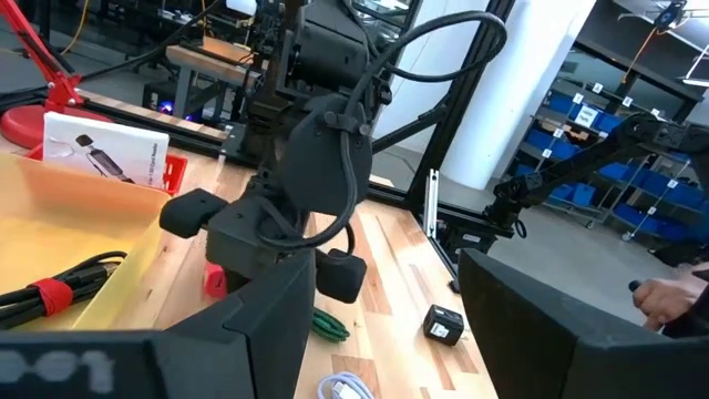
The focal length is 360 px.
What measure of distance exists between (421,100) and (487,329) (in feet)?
13.19

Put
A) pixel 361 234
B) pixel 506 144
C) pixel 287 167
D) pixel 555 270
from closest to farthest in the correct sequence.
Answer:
pixel 287 167, pixel 361 234, pixel 555 270, pixel 506 144

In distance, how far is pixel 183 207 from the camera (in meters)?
0.32

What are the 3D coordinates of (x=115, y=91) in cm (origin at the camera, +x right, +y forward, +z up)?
(-229.1, 338.0, 106.1)

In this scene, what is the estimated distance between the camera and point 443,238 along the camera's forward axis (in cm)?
85.4

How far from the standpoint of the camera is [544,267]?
3.15 meters

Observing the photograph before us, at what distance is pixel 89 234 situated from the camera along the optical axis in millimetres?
387

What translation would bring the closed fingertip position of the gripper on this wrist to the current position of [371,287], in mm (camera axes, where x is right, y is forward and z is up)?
(10, 382, -97)

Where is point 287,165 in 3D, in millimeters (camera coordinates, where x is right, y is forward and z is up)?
(-43, 225, 23)

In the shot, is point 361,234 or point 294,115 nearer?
point 294,115

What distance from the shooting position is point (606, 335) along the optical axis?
0.06m

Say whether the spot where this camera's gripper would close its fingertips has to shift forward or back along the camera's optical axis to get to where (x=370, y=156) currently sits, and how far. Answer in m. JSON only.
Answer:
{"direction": "forward", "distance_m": 0.131}

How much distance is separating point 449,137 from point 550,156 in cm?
451.8

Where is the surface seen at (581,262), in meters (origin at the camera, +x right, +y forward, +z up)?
(2.287, 3.631, -0.602)

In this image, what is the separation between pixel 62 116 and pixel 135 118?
1.166 ft

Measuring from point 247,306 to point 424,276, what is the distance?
0.53m

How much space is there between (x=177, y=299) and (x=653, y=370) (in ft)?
1.25

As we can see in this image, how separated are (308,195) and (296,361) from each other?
15.4 centimetres

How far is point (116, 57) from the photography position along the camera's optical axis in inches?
158.93

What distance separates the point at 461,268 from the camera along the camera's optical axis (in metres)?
0.10

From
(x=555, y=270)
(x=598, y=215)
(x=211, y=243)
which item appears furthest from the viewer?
(x=598, y=215)

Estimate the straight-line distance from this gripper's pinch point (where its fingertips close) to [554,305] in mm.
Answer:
49

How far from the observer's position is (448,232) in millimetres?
850

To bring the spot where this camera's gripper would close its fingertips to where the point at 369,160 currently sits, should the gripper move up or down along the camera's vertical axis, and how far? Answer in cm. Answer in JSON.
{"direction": "up", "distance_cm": 4.8}

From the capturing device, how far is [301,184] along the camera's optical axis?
0.753 feet

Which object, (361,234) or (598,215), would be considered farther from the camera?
(598,215)

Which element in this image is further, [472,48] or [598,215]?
[598,215]
